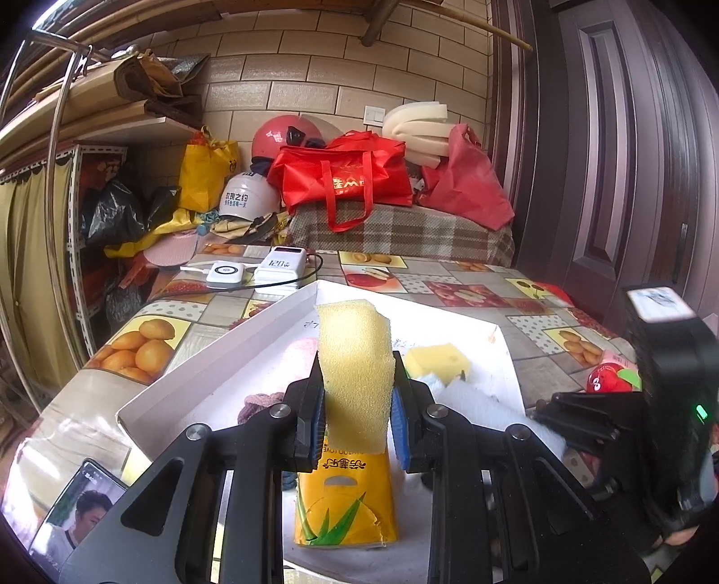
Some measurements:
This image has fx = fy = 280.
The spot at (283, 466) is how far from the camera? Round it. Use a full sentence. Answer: Relative to the camera, the spot at (283, 466) sits at a depth of 7cm.
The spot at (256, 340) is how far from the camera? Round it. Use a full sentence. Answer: Relative to the camera, the spot at (256, 340) sits at a depth of 26cm.
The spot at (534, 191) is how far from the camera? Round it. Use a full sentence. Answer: Relative to the camera, the spot at (534, 191) sits at a depth of 76cm.
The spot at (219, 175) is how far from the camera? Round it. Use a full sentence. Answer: Relative to the camera, the spot at (219, 175) sits at a depth of 75cm.
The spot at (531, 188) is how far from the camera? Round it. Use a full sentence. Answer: Relative to the camera, the spot at (531, 188) sits at a depth of 77cm.
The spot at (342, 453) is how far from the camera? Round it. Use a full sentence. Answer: Relative to the camera, the spot at (342, 453) sits at a depth of 13cm.
